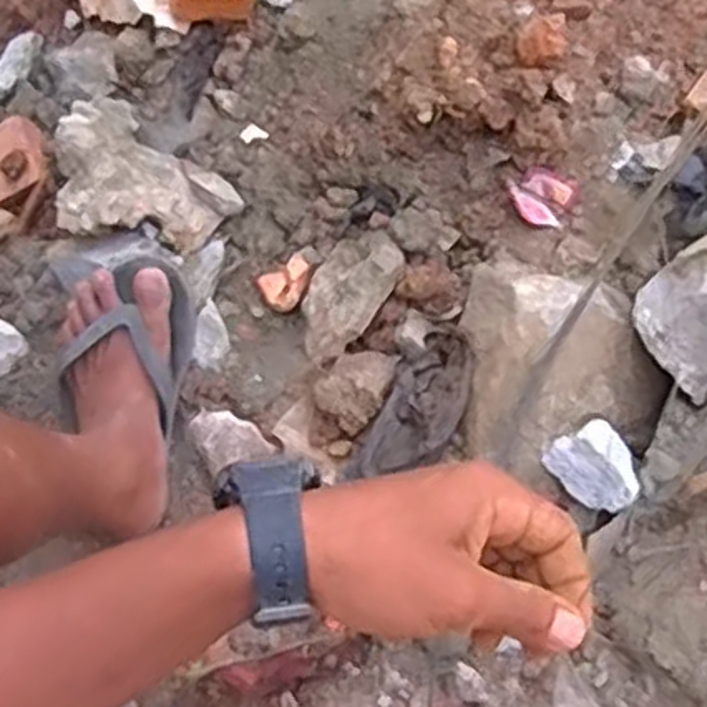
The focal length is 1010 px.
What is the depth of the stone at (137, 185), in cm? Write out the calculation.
Opposite edges: (55, 201), (243, 201)
Physical size ≈ 17.4 cm
Apparent size = 243 - 55 = 188 px
Depth = focal length * physical size / apparent size = 1010 * 17.4 / 188 = 93.5 cm
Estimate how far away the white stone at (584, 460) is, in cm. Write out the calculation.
Opposite edges: (565, 434), (627, 507)
Physical size ≈ 8.0 cm
Apparent size = sqrt((627 - 565)^2 + (507 - 434)^2) = 96 px
Depth = focal length * physical size / apparent size = 1010 * 8.0 / 96 = 84.2 cm
